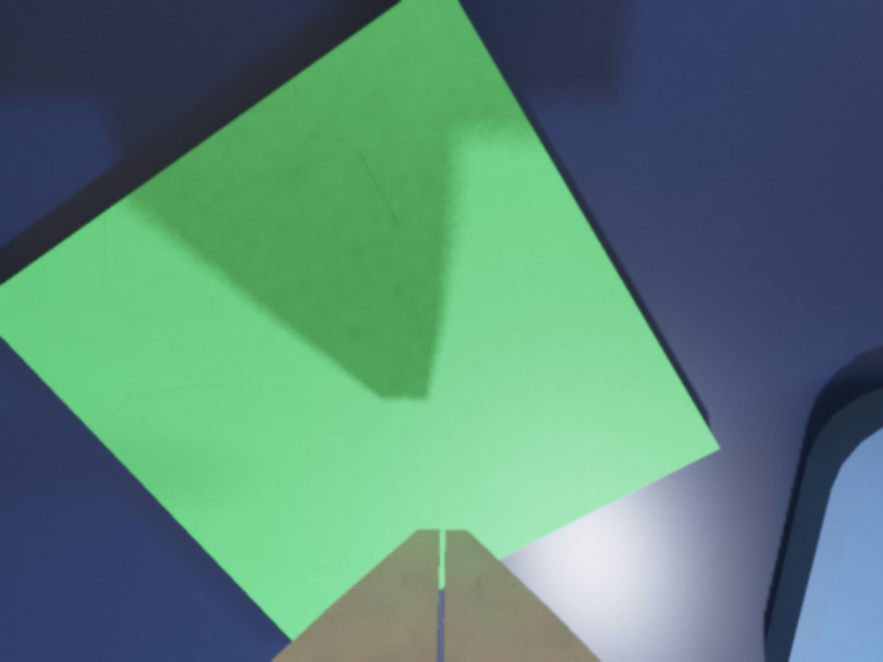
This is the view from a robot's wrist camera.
- Determine the left-right offset of the point at 782,37 from the fingertips. [cm]
- The sideways correction needed to align the end effector with the point at 782,37 is 5.8 centimeters to the right.
- Along the approach direction, how far is the tile past the fingertips? [cm]
- The forward offset of the tile from the gripper's fingertips along the gripper's pointing direction is 2.3 centimeters.
- Should the hand be moved left or right to match up with the tile?
- With respect to the fingers, the tile is located on the left.
- From the jaws, how far left or right is the point at 693,48? [cm]
- The horizontal offset in the image from the tool tip to the point at 693,48 is 4.3 centimeters to the right.
- Gripper needs to go left or right to reach the point at 162,248?
- Compared with the jaws, the point at 162,248 is off to the left.
- From this vantage point, how far off is the point at 782,37? [cm]
- The z-distance from the camera to the point at 782,37 is 13.3 centimeters.
- how far till the fingertips are even with the point at 162,248
[cm]
- The forward offset of the point at 162,248 from the gripper's fingertips along the gripper's pointing direction is 2.3 centimeters.
